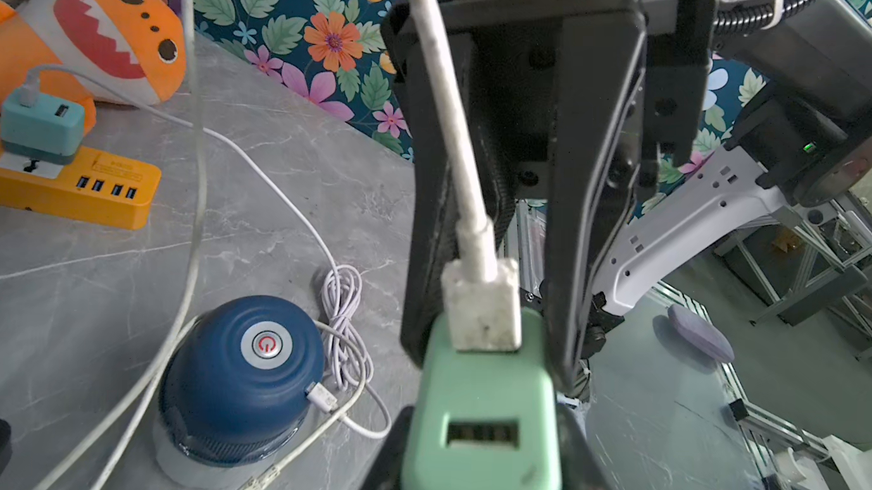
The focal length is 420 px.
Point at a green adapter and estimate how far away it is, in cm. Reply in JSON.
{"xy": [484, 453], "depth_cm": 6.6}
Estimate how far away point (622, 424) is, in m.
0.579
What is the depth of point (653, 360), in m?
0.733
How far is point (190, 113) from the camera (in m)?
0.494
